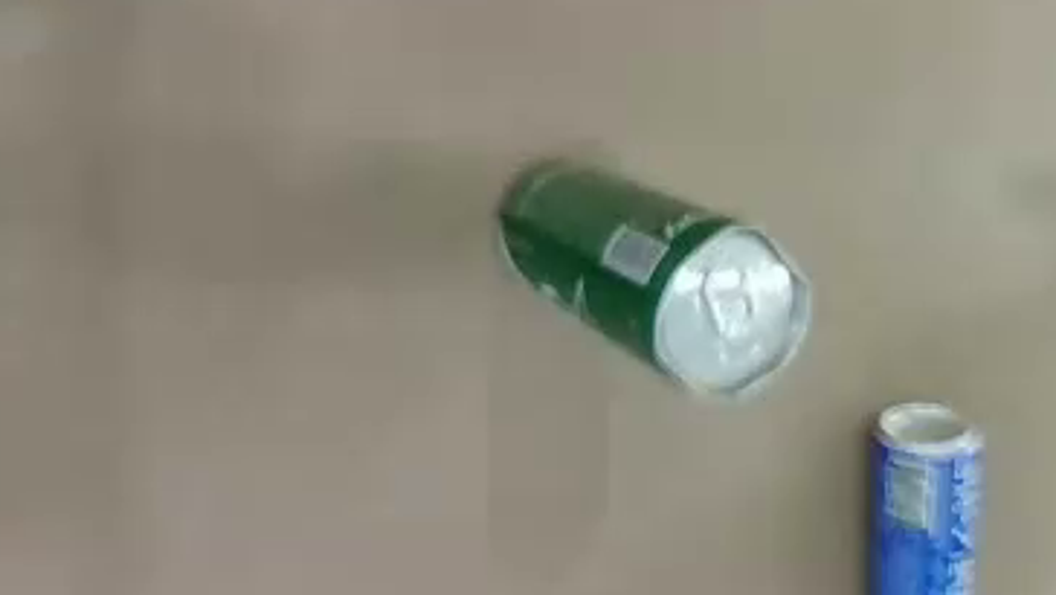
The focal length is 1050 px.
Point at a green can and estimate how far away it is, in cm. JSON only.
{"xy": [654, 274], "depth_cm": 29.5}
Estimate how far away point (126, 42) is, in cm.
30.7
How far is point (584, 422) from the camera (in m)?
0.45
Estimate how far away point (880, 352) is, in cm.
52.2
